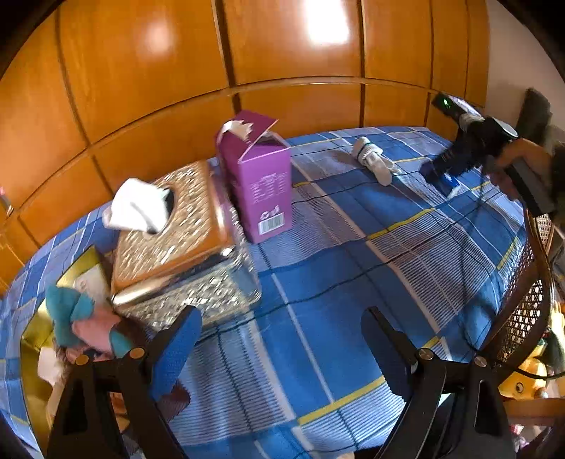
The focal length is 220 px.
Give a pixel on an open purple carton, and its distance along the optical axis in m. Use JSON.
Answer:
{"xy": [261, 184], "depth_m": 0.218}

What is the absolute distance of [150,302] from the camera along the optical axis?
13.8 centimetres

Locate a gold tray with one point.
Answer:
(34,332)

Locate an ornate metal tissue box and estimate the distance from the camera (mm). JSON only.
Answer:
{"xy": [177, 244], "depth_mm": 144}

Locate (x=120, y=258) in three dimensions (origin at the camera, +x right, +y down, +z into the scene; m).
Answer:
(-0.136, 0.011, 0.148)

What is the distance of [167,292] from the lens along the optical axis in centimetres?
13.9

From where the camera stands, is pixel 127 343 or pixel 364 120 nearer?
pixel 127 343

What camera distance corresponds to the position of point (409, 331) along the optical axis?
17.6 centimetres

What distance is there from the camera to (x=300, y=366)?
0.168m

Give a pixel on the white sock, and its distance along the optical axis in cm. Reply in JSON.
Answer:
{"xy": [374, 161], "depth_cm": 35.3}

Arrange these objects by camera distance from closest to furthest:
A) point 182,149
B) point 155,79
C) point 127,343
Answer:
point 127,343 < point 155,79 < point 182,149

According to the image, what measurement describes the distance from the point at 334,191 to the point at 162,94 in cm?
42.4

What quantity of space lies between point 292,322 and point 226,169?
18.0 centimetres

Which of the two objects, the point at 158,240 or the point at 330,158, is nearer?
the point at 158,240

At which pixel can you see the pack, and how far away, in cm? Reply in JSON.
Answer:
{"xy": [447, 180], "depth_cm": 25.4}

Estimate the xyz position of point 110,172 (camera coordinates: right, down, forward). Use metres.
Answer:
(-0.426, -0.184, 0.393)

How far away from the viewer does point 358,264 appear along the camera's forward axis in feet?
0.776

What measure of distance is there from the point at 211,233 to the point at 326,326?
133 millimetres

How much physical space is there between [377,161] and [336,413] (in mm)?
386

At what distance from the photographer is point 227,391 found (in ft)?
0.514

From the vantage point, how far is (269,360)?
0.174m

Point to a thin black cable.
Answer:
(347, 281)

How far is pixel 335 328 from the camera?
0.190 meters
